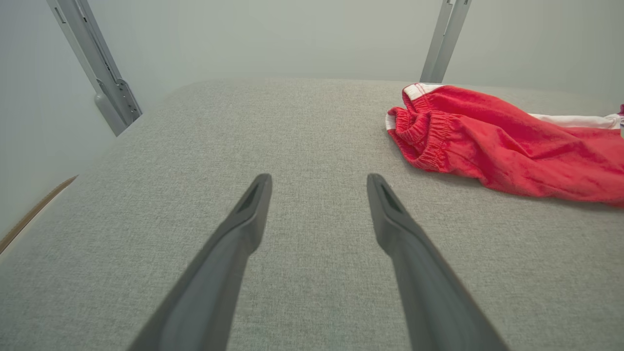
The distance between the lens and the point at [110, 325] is 15.5 cm.
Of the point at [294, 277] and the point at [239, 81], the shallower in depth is the point at [294, 277].
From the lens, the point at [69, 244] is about 19.6 cm away.
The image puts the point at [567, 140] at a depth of 22.7 cm.
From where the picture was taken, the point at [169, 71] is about 74.4 cm away.
